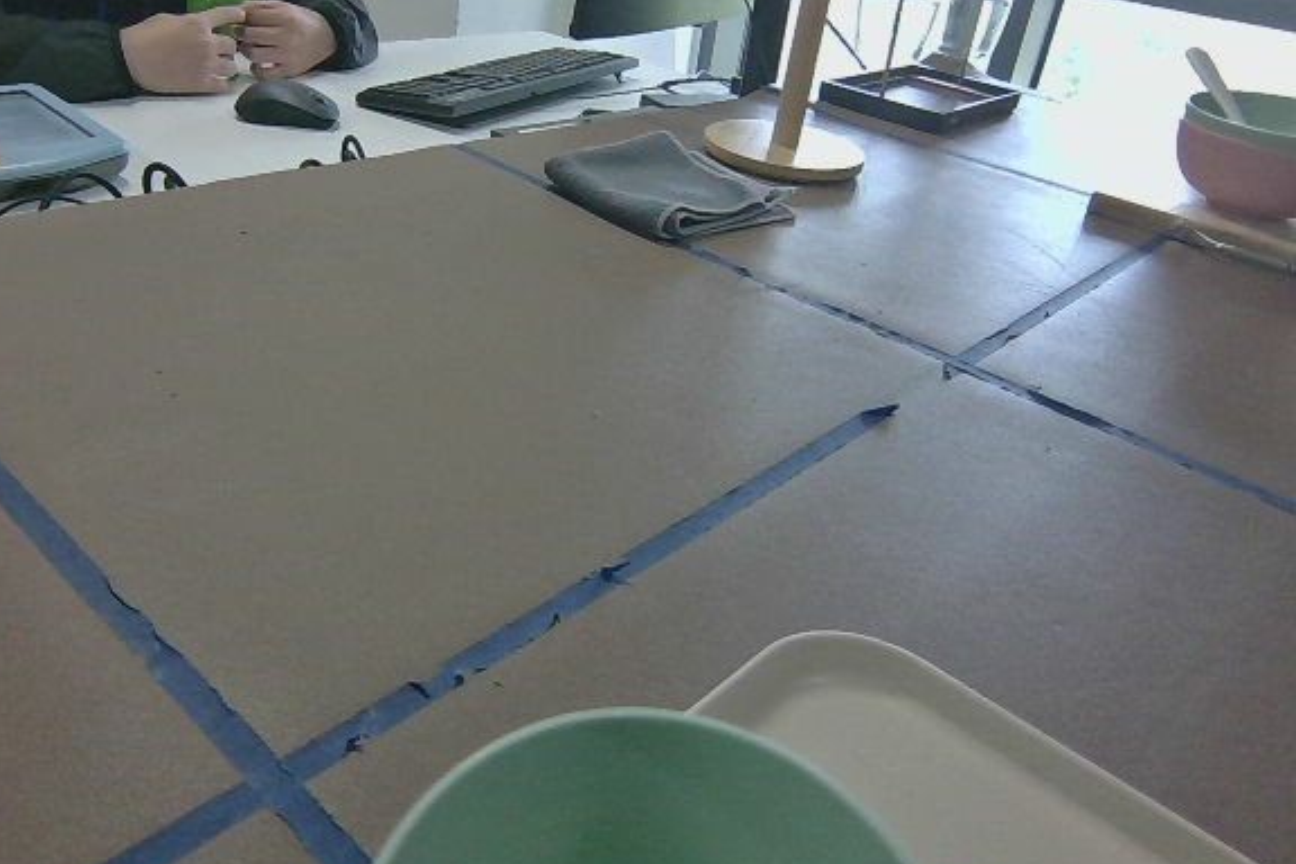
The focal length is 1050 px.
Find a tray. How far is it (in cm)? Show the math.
Location: (928, 100)
Endpoints: (836, 79), (1002, 116)
Span in pixels = √((1002 - 836)² + (116 - 79)²) = 170 px
True span ≈ 17.3 cm
Depth = focal length × true span / span in pixels = 1050 × 17.3 / 170 = 106.9 cm
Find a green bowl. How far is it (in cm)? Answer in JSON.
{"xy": [653, 802], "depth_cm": 21.9}
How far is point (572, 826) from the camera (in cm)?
22.0
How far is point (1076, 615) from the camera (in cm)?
35.9
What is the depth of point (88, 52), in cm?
108.2
